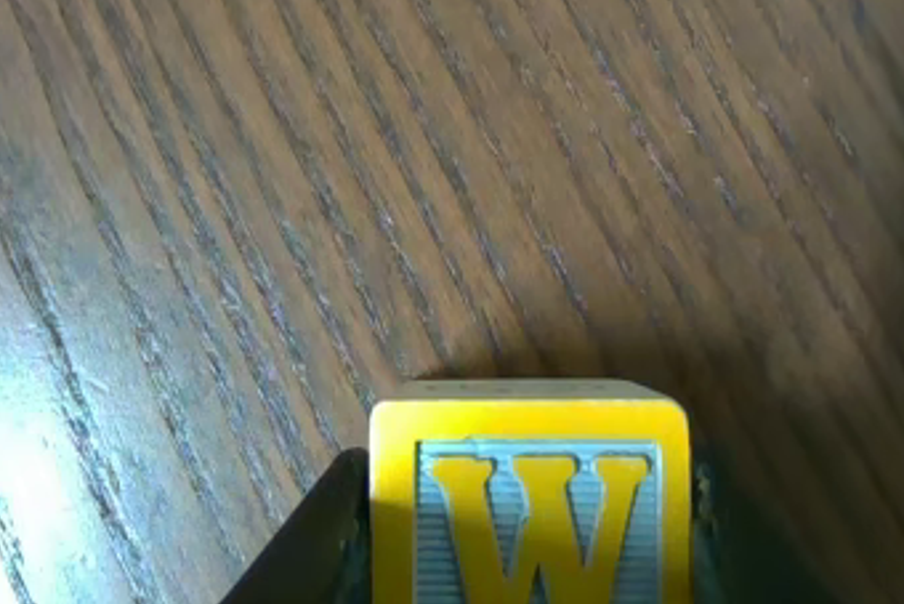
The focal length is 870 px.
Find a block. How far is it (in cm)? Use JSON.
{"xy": [533, 594], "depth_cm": 8.0}
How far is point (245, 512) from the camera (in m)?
0.108
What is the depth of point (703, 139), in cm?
11.9
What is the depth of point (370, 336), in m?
0.112
